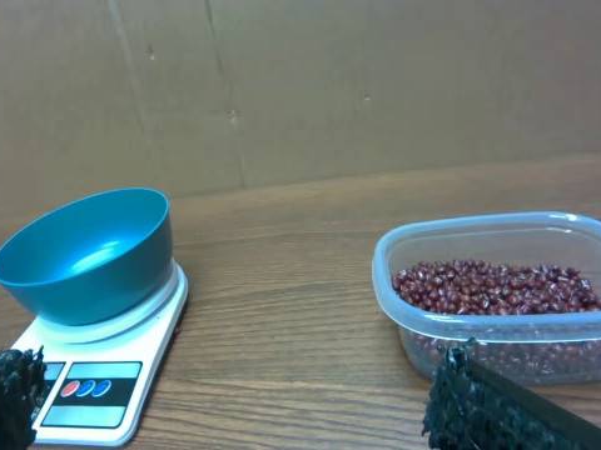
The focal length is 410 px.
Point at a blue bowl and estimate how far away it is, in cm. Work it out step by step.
Pixel: (98, 274)
Endpoints: (9, 291), (170, 229)
Apparent span = sqrt((170 - 9)**2 + (291 - 229)**2) = 173 px
True span ~ 13.8 cm
Distance from the camera = focal length * true span / apparent span = 410 * 13.8 / 173 = 32.7 cm
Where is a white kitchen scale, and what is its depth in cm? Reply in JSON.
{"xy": [103, 356], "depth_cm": 34.0}
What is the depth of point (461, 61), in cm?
50.2
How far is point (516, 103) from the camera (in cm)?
51.0
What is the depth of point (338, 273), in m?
0.408
